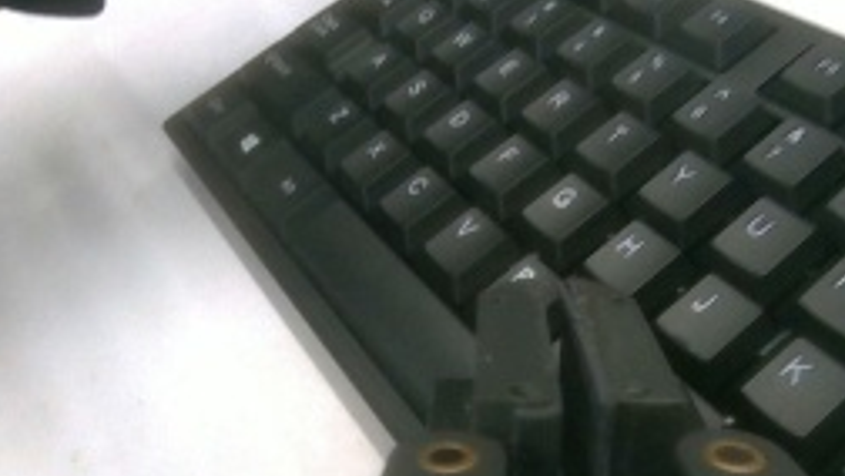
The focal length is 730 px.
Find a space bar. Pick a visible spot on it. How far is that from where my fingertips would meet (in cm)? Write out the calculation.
Where the fingertips would meet: at (542, 330), depth ≈ 11.2 cm
Space bar: at (410, 330), depth ≈ 14.3 cm
Ahead = object depth - fingertip depth = 14.3 - 11.2 = 3.1 cm
Right of the fingertips ≈ -2.3 cm
Down from the fingertips ≈ 0.2 cm
Distance = sqrt(ahead^2 + right^2 + down^2) = sqrt(3.1^2 + (-2.3)^2 + 0.2^2) = 3.9 cm
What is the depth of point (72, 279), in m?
0.204
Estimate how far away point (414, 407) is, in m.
0.123
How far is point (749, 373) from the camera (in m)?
0.119
